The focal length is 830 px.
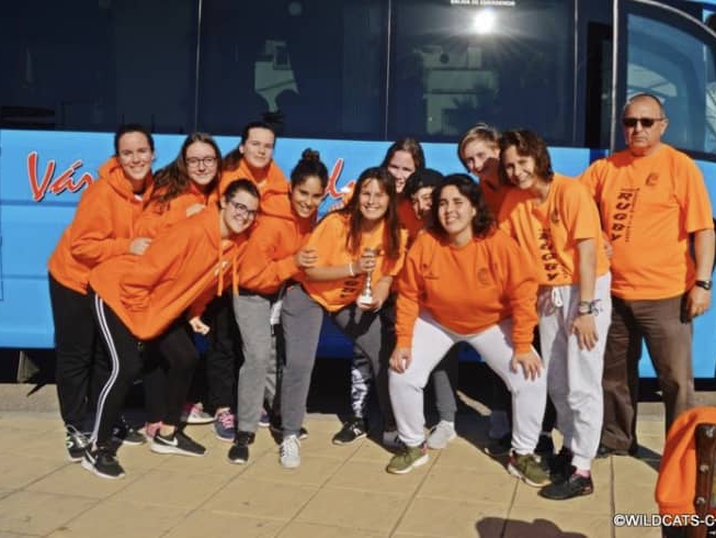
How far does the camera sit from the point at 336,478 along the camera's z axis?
4.71 meters

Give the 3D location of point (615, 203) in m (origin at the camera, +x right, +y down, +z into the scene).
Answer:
(1.42, -0.36, 4.57)

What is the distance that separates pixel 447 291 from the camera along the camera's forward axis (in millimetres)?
4533

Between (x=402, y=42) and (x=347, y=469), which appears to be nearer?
(x=347, y=469)

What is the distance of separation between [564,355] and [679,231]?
913 millimetres

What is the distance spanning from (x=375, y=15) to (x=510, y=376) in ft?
9.21

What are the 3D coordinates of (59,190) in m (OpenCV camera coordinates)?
(-2.17, -0.57, 6.08)

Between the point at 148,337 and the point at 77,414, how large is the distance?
0.76 m

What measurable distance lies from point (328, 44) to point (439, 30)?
790 millimetres

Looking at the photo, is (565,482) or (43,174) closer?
(565,482)

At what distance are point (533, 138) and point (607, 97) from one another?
1657 millimetres

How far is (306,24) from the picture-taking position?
5951mm

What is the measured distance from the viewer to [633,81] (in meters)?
5.76

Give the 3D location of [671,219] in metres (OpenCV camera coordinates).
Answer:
(1.69, -0.27, 4.48)

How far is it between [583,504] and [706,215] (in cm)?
165

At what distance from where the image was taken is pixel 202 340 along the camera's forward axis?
20.4ft

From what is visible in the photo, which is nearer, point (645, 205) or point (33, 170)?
point (645, 205)

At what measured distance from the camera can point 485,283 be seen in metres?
4.48

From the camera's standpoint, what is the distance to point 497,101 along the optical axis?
5815 millimetres

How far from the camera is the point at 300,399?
16.3ft

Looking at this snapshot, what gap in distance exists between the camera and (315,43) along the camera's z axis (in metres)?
5.93
